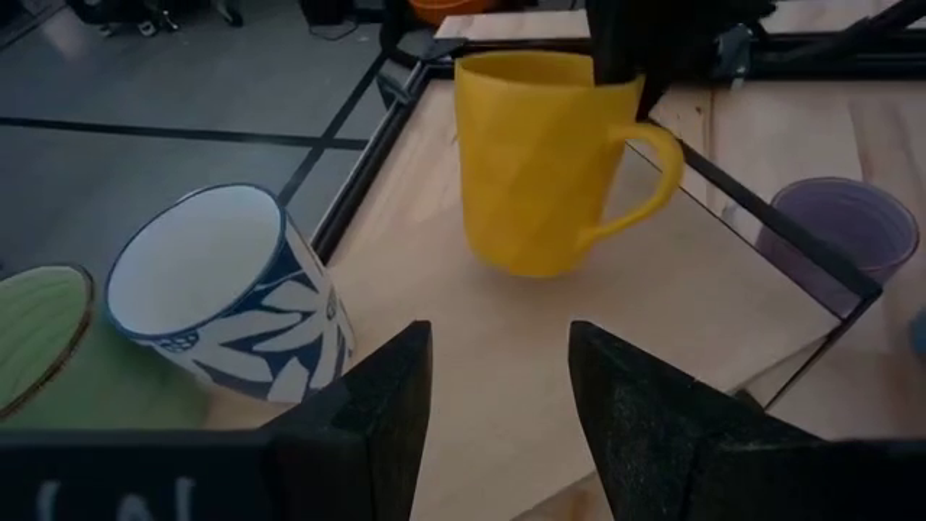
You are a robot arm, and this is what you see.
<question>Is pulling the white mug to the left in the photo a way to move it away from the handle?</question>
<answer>yes</answer>
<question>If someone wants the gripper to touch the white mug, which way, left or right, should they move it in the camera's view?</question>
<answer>left</answer>
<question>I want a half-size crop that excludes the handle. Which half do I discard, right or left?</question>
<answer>right</answer>
